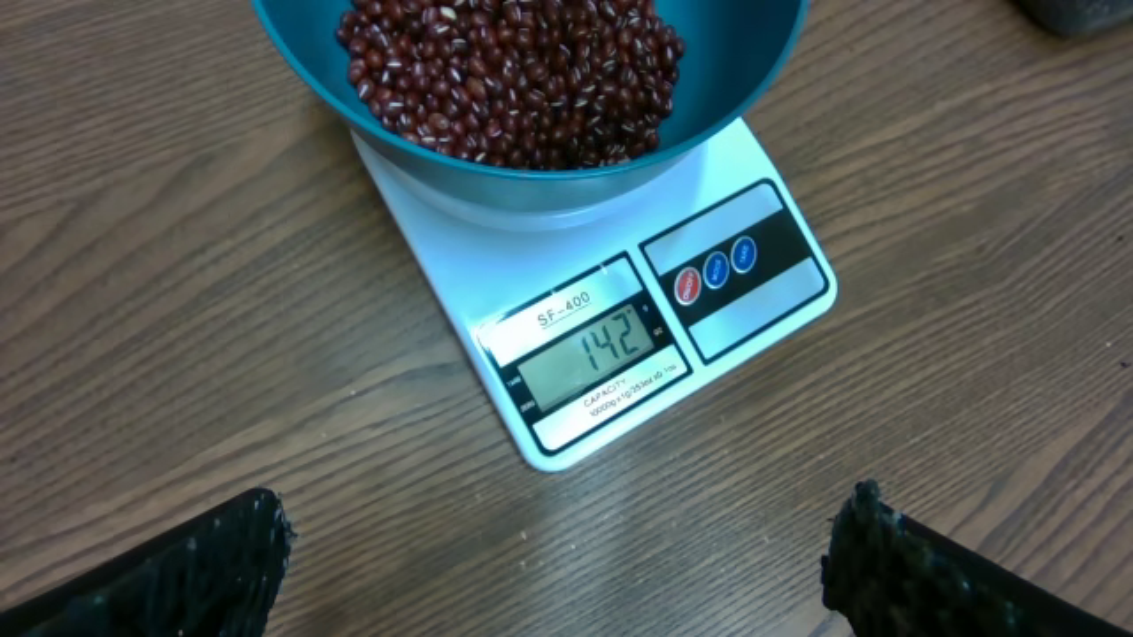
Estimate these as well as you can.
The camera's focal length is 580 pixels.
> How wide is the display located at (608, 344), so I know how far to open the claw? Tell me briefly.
Probably around 21 millimetres.
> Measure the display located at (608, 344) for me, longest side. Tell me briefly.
51 millimetres.
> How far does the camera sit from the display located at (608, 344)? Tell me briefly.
Depth: 225 millimetres.
